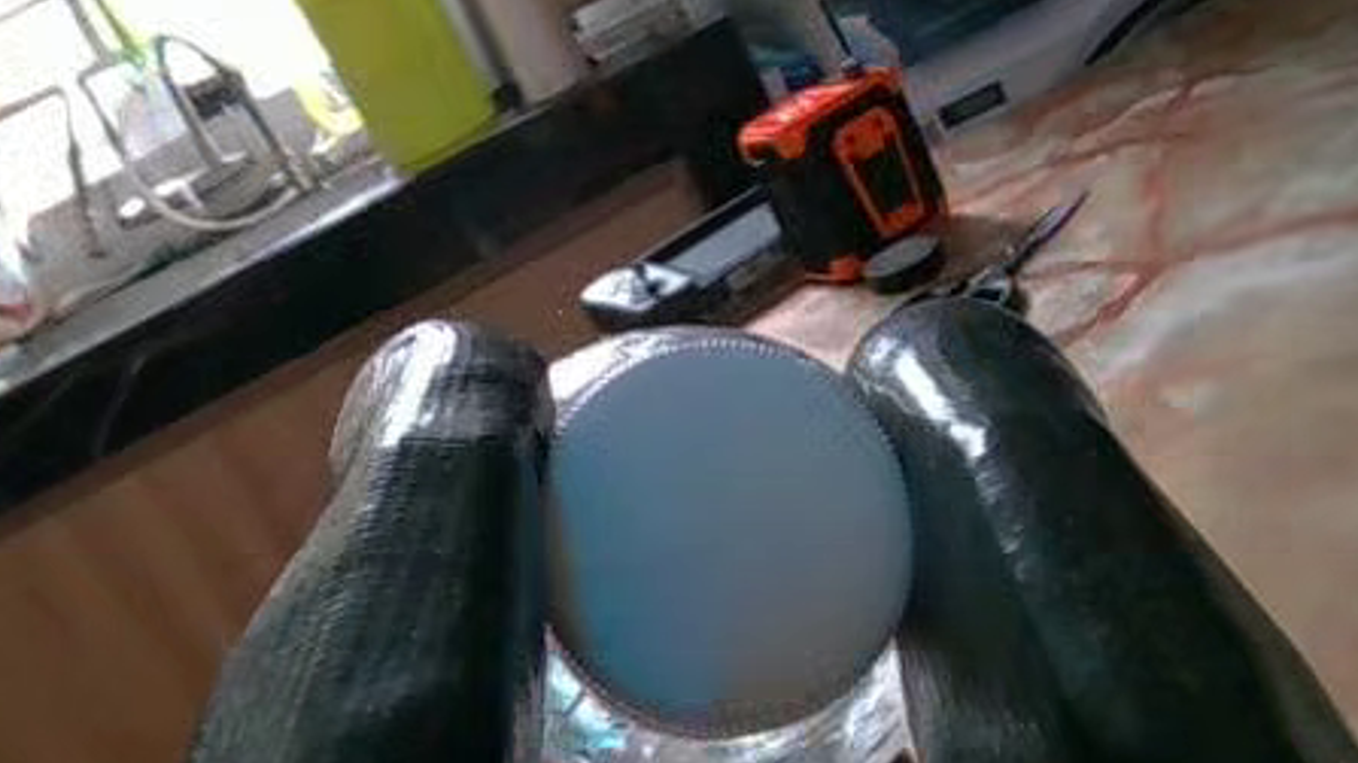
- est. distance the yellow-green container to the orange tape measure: 61.1 cm
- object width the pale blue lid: 2.6 cm
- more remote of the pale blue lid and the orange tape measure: The orange tape measure
